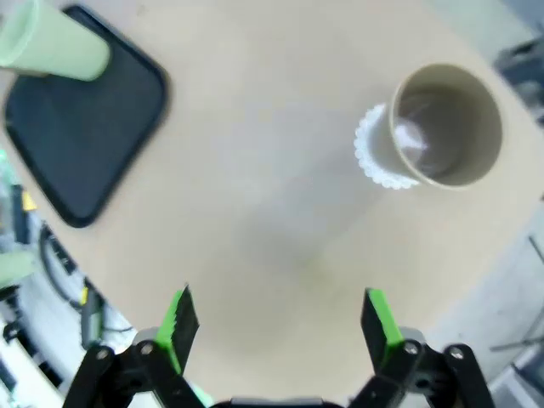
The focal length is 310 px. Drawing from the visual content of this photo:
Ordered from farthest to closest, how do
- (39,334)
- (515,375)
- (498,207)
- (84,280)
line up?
(515,375) > (39,334) > (84,280) > (498,207)

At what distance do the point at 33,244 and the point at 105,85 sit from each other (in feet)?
1.64

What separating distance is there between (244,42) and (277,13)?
0.184 feet

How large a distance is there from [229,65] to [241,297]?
283 millimetres

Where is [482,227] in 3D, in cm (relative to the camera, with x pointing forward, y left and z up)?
(31.5, -24.8, -1.8)

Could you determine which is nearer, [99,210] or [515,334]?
[99,210]

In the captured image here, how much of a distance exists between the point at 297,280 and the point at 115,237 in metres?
0.25

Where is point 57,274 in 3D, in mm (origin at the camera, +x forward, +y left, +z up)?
(587, 515, -145)

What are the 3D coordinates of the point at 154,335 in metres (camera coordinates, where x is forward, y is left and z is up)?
(0.103, 0.046, -0.046)

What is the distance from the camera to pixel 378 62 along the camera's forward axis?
0.31m

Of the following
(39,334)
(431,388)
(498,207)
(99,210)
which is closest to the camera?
(431,388)

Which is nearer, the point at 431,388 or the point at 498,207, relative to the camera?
the point at 431,388

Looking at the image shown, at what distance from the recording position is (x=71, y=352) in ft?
2.00

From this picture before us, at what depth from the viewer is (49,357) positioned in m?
0.64

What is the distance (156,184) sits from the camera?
36.8 centimetres

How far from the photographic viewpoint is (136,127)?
0.36m

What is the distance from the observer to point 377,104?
31.9 cm

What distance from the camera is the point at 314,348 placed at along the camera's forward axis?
0.37m

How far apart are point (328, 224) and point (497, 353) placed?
1543 mm

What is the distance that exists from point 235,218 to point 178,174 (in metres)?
0.09

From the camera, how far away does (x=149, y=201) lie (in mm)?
373

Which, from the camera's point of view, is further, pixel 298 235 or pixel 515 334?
pixel 515 334

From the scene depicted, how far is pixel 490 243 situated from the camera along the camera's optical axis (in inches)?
12.39
